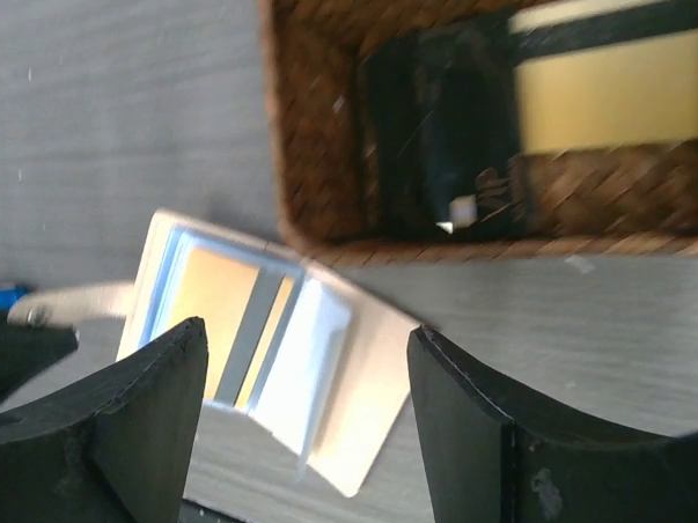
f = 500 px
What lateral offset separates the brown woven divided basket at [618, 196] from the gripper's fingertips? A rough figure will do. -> right by 12 centimeters
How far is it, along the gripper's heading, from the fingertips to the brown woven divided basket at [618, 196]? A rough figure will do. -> ~7 centimeters
